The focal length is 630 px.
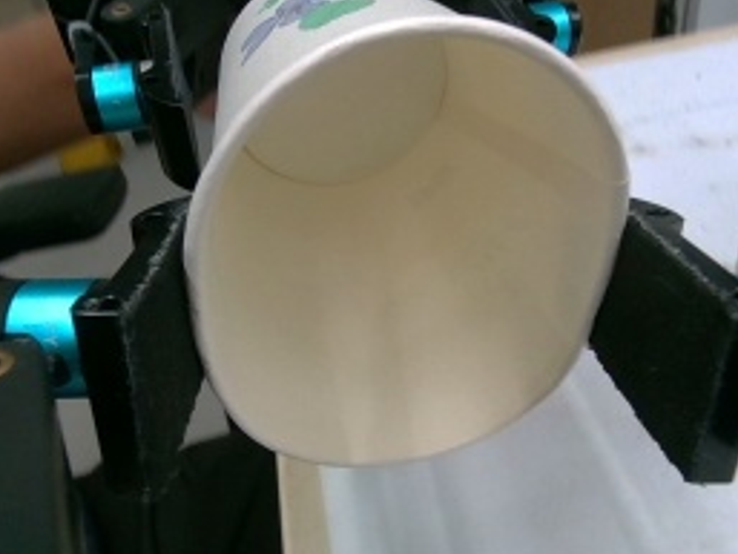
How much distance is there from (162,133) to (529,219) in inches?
3.23

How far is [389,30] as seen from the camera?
0.234 ft

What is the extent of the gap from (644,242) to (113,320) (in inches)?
2.89

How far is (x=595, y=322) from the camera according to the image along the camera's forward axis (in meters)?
0.106

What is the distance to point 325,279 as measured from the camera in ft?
0.441

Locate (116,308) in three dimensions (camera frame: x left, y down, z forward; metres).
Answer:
(0.030, 0.004, 0.073)

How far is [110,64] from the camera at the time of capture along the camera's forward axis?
0.148 m

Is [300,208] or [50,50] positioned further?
[50,50]

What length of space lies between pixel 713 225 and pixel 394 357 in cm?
28.7

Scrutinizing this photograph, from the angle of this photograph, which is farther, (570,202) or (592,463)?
(592,463)

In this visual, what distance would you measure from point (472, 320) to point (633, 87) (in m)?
0.468

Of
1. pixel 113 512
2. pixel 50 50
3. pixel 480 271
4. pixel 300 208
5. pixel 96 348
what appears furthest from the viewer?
pixel 113 512

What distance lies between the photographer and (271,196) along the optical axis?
0.494 ft

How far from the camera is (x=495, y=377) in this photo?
11.3 cm

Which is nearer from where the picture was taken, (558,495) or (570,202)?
(570,202)

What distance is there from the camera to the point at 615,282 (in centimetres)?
10.0

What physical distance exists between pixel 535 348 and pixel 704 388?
0.111 feet

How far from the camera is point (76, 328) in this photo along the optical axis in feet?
0.235

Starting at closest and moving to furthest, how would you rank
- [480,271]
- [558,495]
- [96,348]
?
[96,348] → [480,271] → [558,495]

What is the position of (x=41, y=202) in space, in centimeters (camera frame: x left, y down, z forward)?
(20.6, -4.7, 38.5)

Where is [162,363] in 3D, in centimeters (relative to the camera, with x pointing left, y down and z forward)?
(2.7, 1.1, 8.1)

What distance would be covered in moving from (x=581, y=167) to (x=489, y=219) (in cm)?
3.2

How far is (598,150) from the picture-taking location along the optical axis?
0.298ft
